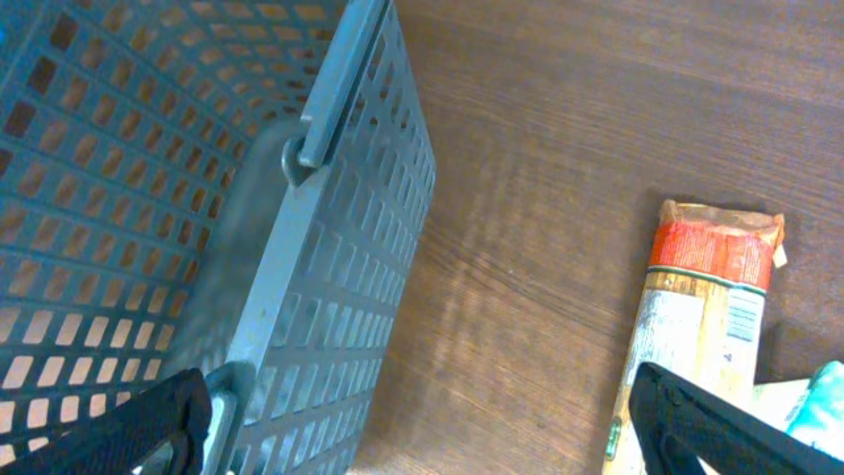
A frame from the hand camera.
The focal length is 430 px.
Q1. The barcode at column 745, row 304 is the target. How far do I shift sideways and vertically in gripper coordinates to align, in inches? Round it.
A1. Right: 10 in, down: 5 in.

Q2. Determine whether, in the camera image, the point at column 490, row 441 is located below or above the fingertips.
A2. Below.

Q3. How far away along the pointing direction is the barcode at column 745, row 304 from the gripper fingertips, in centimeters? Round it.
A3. 20 cm.

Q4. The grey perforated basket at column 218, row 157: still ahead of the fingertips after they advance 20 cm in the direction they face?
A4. Yep.

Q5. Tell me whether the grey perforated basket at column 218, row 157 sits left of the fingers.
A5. Yep.

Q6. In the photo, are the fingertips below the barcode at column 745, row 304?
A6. Yep.

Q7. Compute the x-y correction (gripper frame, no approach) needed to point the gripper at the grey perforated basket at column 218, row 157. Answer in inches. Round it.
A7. Left: 8 in, down: 2 in.

